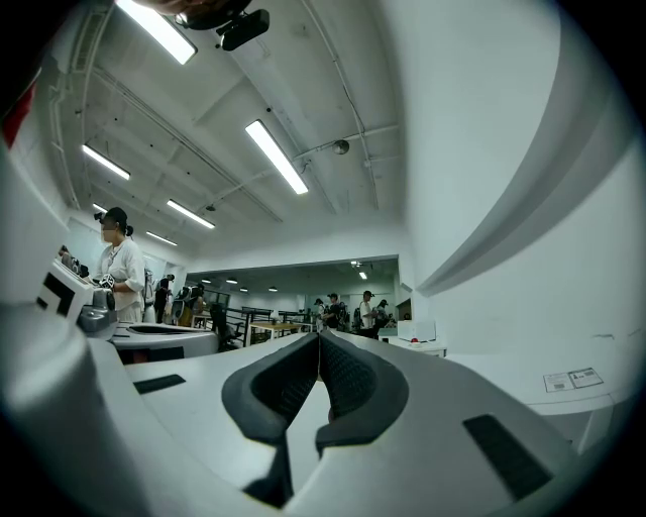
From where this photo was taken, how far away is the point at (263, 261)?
371.1 centimetres
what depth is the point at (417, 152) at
109.5 centimetres
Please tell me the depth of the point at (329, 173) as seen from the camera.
229.4 centimetres
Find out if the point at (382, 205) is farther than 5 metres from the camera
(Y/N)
N
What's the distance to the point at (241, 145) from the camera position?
195.9 centimetres
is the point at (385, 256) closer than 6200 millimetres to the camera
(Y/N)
Y
